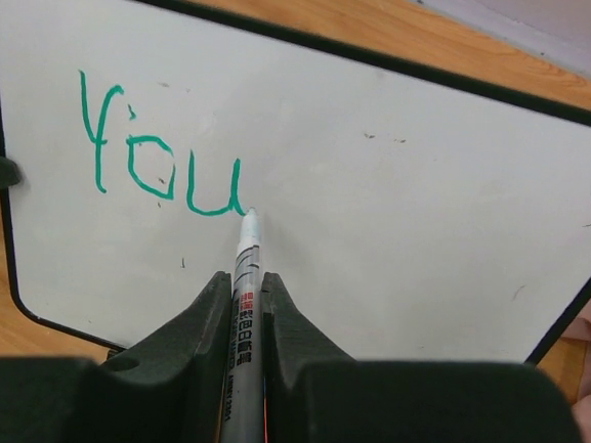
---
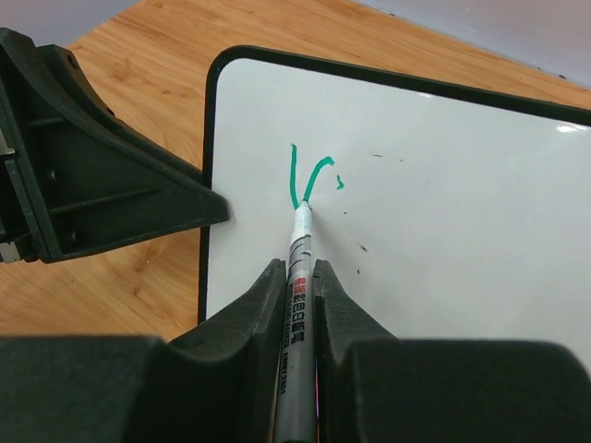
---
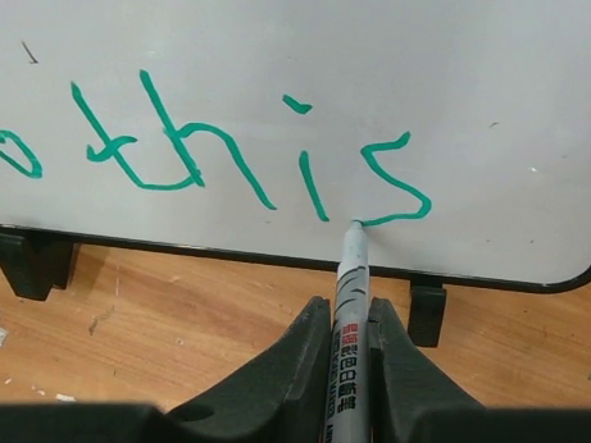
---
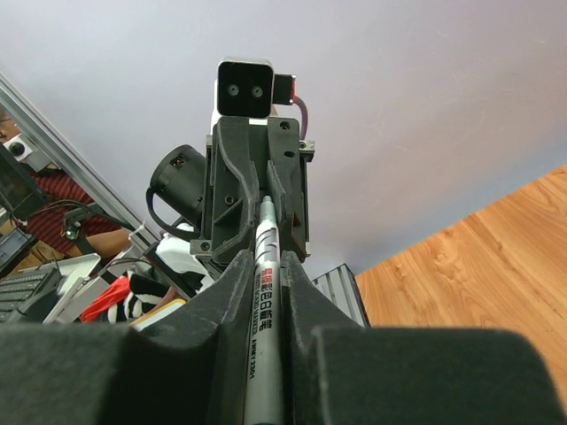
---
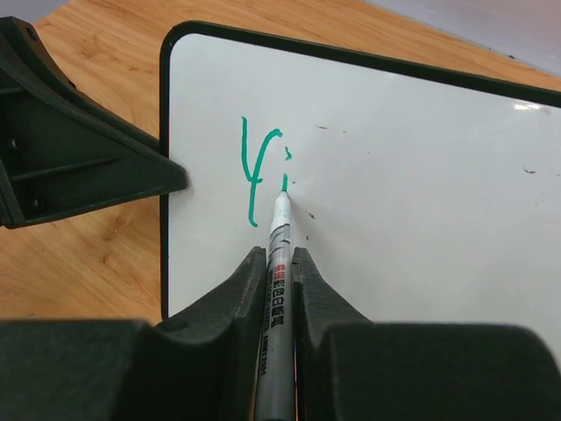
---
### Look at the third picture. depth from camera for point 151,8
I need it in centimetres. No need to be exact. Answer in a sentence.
The camera sees point 151,8 at a depth of 15 centimetres.

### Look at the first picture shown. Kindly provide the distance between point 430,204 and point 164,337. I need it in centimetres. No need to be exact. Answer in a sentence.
The distance from point 430,204 to point 164,337 is 14 centimetres.

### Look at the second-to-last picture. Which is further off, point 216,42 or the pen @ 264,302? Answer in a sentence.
Checking point 216,42 against the pen @ 264,302, the farther from the camera turns out to be point 216,42.

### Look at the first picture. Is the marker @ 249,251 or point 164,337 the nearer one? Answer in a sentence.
Weighing the marker @ 249,251 against point 164,337 for camera distance, the nearer is point 164,337.

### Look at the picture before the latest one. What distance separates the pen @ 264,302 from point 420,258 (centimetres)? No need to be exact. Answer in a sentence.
A string stretched from the pen @ 264,302 to point 420,258 would measure 68 centimetres.

